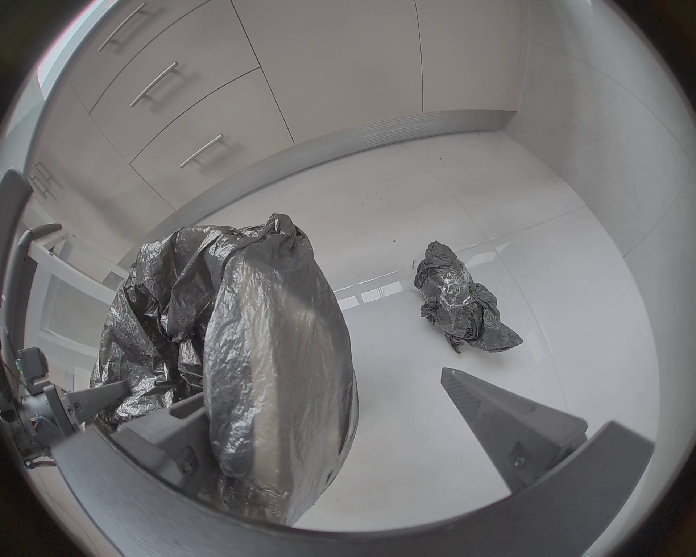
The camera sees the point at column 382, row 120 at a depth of 432mm.
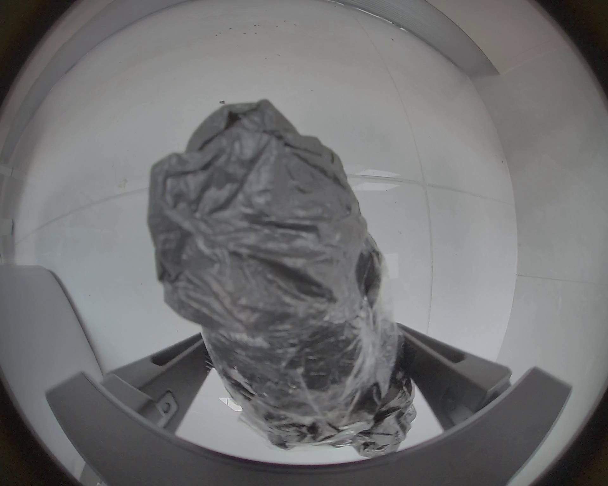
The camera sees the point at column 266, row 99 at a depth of 111mm.
